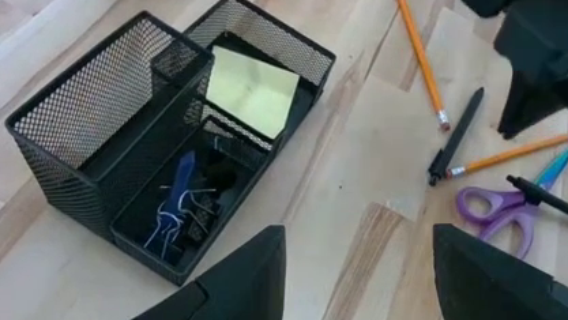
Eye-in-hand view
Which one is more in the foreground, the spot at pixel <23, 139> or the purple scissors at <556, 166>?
the spot at pixel <23, 139>

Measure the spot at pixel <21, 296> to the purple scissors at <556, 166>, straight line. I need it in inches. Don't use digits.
sixteen inches

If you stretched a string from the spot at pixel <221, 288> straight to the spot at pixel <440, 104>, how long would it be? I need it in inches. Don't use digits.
fourteen inches

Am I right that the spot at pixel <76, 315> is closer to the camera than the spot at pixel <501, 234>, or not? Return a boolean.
true

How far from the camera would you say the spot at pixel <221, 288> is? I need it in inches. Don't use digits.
three inches

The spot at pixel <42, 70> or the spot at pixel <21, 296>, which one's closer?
the spot at pixel <21, 296>

